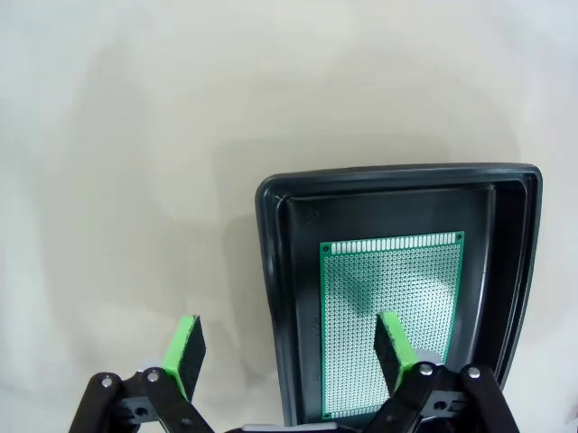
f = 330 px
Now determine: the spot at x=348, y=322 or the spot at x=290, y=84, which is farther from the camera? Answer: The more distant is the spot at x=348, y=322.
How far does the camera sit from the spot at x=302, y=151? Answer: 0.146 m, roughly.
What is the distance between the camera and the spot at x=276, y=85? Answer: It's roughly 0.138 m from the lens.
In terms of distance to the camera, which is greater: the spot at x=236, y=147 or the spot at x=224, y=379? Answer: The more distant is the spot at x=224, y=379.
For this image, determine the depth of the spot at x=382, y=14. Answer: Somewhere near 0.132 m.
